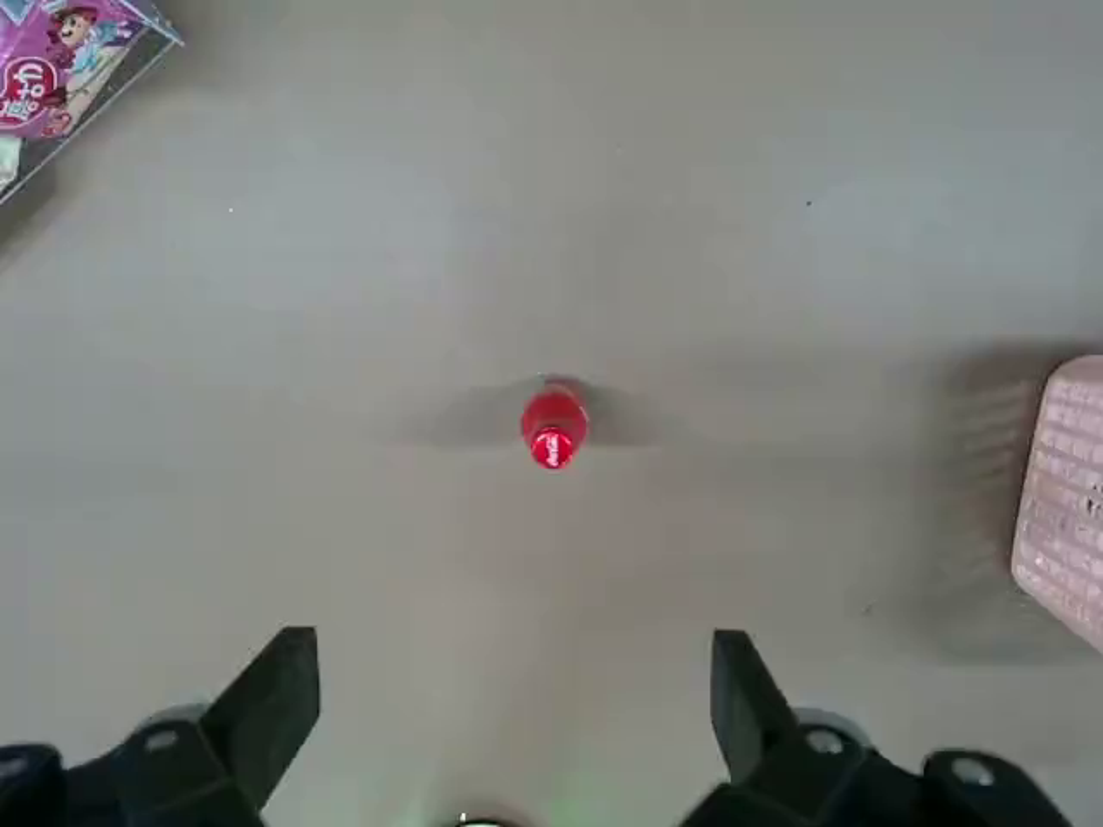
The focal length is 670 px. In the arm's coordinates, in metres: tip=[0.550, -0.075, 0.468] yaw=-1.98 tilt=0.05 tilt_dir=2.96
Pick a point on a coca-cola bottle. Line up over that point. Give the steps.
Coca-cola bottle: pixel (552, 426)
Spot straight below the gripper: (546, 406)
Error right in the picture ~ 0.005 m
Error up in the picture ~ -0.007 m
Picture right, in the arm's axes = (cos(yaw), sin(yaw)) = (cos(-1.98), sin(-1.98)) = (-0.398, -0.917)
Picture up, in the arm's axes = (-sin(yaw), cos(yaw)) = (0.917, -0.398)
Move = error right * picture right + error up * picture up = 0.005 * (-0.398, -0.917) + (-0.007) * (0.917, -0.398) = (-0.008, -0.002) m
New position = tip + move = (0.550, -0.075) + (-0.008, -0.002) = (0.542, -0.077) m
Length of the move = sqrt((-0.008)**2 + (-0.002)**2) = 0.008 m
Lined up to begin with (within 0.02 m)? 0.008 < 0.02, so yes
